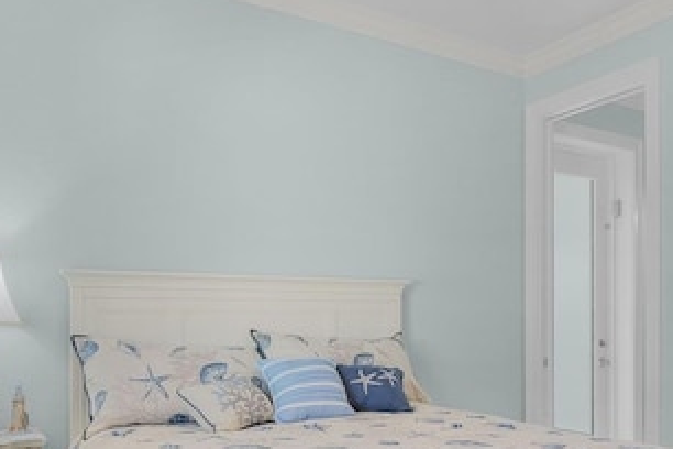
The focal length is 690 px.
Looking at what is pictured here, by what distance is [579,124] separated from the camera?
14.9 feet

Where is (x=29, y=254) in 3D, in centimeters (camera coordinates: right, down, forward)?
(-117, 13, 280)

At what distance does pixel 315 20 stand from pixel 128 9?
35.2 inches

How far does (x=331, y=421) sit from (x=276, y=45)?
1.86 meters

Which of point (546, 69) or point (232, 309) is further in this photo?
point (546, 69)

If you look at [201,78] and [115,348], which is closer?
[115,348]

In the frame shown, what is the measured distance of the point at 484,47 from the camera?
13.3 ft

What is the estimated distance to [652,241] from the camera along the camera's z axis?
10.8 ft

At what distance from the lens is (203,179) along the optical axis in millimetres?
3190

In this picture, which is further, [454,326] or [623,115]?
[623,115]

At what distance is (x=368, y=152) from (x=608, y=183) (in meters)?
2.05

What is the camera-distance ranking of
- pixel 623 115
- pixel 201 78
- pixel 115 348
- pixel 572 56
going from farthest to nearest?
1. pixel 623 115
2. pixel 572 56
3. pixel 201 78
4. pixel 115 348

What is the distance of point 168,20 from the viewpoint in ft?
10.6

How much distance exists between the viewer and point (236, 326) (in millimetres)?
3114

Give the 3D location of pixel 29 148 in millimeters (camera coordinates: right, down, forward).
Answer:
(-1171, -273, 2865)

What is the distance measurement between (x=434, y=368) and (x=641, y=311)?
3.70ft

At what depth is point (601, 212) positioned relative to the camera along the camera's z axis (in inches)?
187

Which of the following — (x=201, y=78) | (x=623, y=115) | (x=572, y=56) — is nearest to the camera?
(x=201, y=78)

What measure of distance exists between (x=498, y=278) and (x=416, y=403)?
4.03ft

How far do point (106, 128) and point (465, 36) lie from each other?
2007 mm

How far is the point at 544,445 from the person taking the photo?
1.95 meters

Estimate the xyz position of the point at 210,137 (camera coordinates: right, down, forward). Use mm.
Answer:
(-549, -370, 3232)

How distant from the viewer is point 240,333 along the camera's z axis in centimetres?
312
